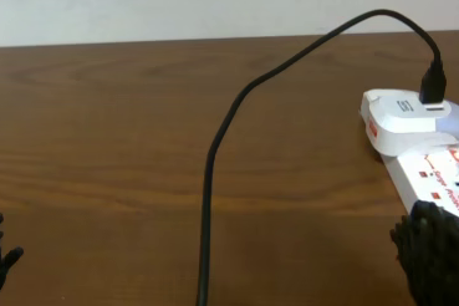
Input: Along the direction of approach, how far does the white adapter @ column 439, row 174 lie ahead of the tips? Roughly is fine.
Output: 17 centimetres
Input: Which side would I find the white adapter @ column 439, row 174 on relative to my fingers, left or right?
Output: right
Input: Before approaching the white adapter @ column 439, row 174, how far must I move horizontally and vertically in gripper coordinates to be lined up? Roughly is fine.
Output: right: 18 centimetres, then down: 10 centimetres
